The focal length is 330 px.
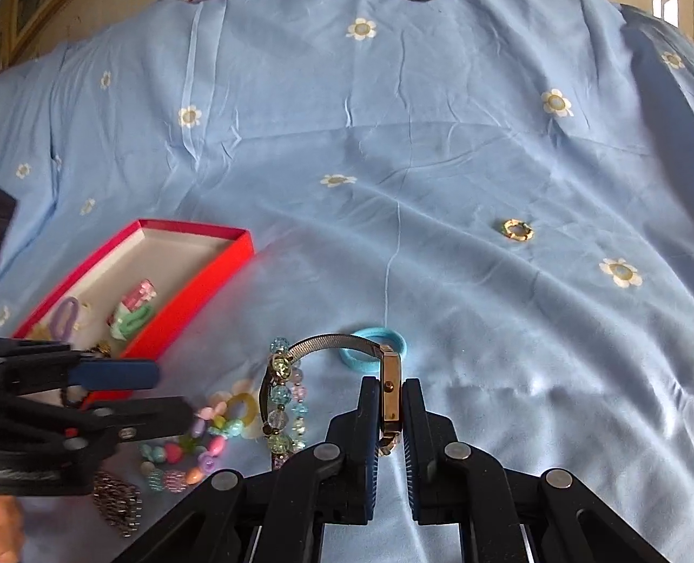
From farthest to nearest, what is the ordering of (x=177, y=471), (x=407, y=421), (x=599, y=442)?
(x=177, y=471), (x=599, y=442), (x=407, y=421)

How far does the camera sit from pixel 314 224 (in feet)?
1.033

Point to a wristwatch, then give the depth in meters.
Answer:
(391, 387), 0.111 meters

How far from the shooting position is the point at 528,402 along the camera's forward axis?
6.12 inches

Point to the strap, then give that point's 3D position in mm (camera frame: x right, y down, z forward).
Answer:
(325,343), at (-10, 27, 146)

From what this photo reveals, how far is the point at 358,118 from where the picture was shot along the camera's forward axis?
0.451 m

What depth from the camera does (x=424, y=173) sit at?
384mm

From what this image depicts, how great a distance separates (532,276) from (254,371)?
202 millimetres

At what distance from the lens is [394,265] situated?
25.7cm

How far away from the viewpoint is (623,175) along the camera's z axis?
31.2 cm

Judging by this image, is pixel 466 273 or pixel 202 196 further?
pixel 202 196

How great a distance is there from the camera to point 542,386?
16.1cm

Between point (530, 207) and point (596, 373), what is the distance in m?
0.223

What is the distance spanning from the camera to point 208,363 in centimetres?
21.3

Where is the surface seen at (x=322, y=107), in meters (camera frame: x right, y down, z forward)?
(-0.044, -0.271, 0.467)

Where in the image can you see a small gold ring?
(517, 230)

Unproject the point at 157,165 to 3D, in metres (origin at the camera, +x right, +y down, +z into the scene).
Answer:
(-0.357, -0.218, 0.521)

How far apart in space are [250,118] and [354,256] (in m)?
0.373

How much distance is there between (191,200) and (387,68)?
351 mm
